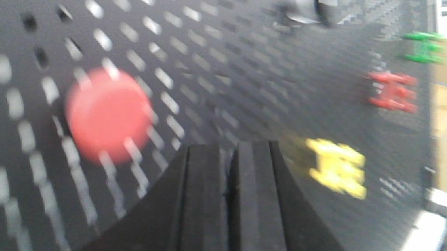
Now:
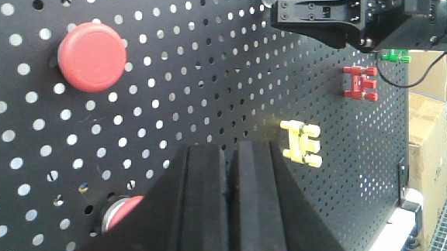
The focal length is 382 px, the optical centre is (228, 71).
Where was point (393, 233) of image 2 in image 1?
[418, 237]
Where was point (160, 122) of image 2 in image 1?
hidden
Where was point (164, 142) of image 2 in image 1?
hidden
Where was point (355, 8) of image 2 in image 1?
moved
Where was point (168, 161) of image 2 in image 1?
hidden
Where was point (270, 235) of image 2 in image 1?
on the gripper
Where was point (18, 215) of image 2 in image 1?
out of view
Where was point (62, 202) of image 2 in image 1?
out of view
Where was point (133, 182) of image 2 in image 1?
hidden
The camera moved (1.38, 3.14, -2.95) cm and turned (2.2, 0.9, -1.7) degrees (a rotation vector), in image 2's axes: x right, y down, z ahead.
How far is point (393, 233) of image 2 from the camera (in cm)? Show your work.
In image 1: (418, 237)
Lens distortion: small
Without the rotation = (418, 237) rotated by (-2.2, -0.9, 1.7) degrees = (409, 259)
Shift in y = 259 - 233 = 26 px
Pixels from centre = 259 - 71 = 188 px
Depth = (focal length * move down - pixels from centre * move ahead) / shift = (382 * 3.14 - 188 * (-2.95)) / 26 = (1199.48 - (-554.6)) / 26 = 1754.08 / 26 = 67.5 cm
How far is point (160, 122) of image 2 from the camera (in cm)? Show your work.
In image 1: hidden, so can't triangulate
Depth ~ 27.8 cm
